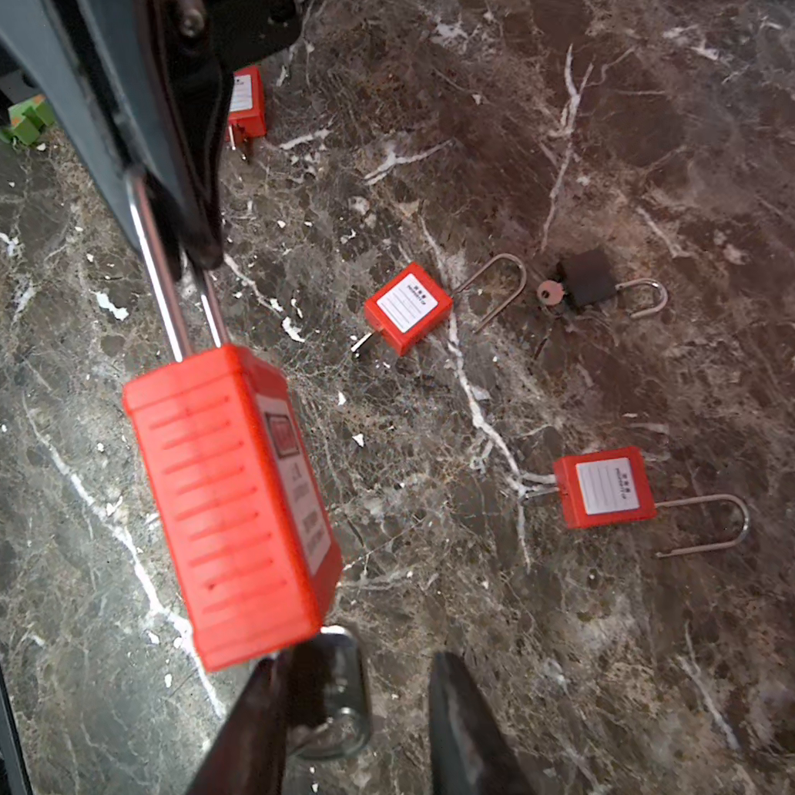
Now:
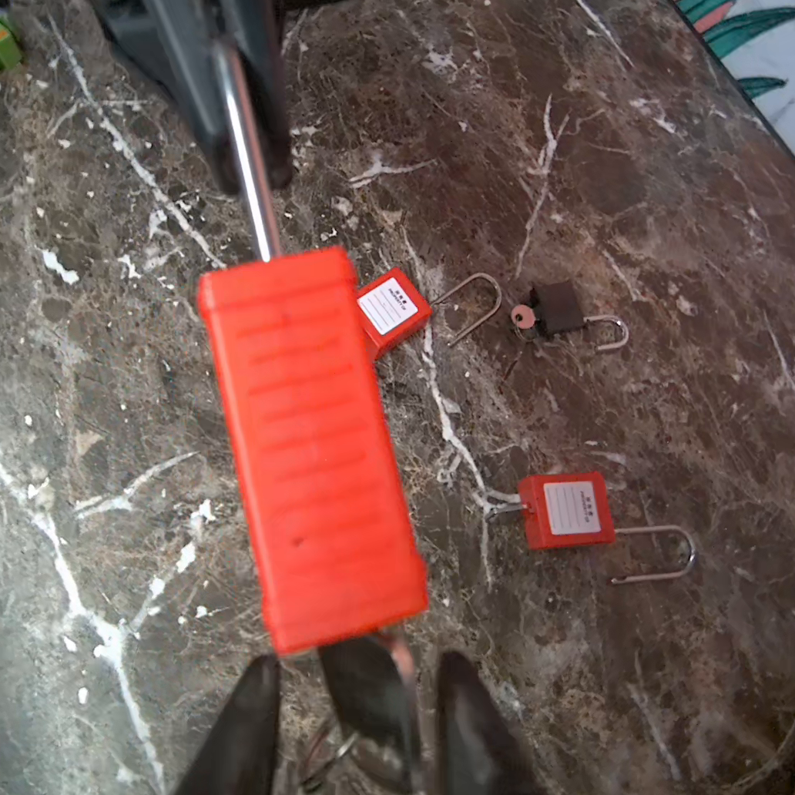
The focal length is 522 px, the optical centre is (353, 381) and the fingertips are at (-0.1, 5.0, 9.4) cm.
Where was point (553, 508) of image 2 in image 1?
[587, 487]
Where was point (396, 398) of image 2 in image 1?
[424, 391]
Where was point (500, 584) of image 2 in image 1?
[538, 564]
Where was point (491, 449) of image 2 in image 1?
[523, 432]
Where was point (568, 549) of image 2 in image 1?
[608, 526]
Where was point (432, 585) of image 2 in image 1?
[470, 568]
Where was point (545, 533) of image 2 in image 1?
[579, 513]
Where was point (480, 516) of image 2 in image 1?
[515, 499]
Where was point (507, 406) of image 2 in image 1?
[538, 386]
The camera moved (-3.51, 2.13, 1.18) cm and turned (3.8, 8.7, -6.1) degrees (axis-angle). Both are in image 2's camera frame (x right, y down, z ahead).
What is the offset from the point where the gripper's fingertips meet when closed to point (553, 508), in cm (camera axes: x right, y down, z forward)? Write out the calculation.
In image 1: (587, 487)
Lens distortion: small
Corrected for the turn = (587, 487) rotated by (-3.8, -8.7, 6.1) degrees = (487, 536)
Shift in x = 487 - 553 = -66 px
Pixels from centre = 487 - 353 = 134 px
Depth = (focal length × move right - pixels from centre × move ahead) / shift = (522 × (-3.51) - 134 × 1.18) / (-66) = (-1832.22 - 158.12) / (-66) = -1990.34 / (-66) = 30.2 cm
Right of the camera ≈ 11.6 cm
Down from the camera ≈ 6.8 cm
From the fingertips = (right, down, depth) - fingertips = (11.6, 6.8, 30.2) - (-0.1, 5.0, 9.4) = (11.7, 1.8, 20.8) cm
Between the fingers? no
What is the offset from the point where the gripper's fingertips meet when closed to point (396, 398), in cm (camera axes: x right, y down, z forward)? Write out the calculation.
In image 1: (424, 391)
Lens distortion: small
Corrected for the turn = (424, 391) rotated by (-3.8, -8.7, 6.1) degrees = (341, 429)
Shift in x = 341 - 396 = -55 px
Pixels from centre = 341 - 353 = -12 px
Depth = (focal length × move right - pixels from centre × move ahead) / shift = (522 × (-3.51) - (-12) × 1.18) / (-55) = (-1832.22 - (-14.16)) / (-55) = -1818.06 / (-55) = 33.1 cm
Right of the camera = (x - centre x) × depth / focal length = (396 - 353) × 33.1 / 522 = 2.7 cm
Down from the camera = (y - centre y) × depth / focal length = (398 - 381) × 33.1 / 522 = 1.1 cm
From the fingertips = (right, down, depth) - fingertips = (2.7, 1.1, 33.1) - (-0.1, 5.0, 9.4) = (2.8, -3.9, 23.7) cm
Between the fingers? no
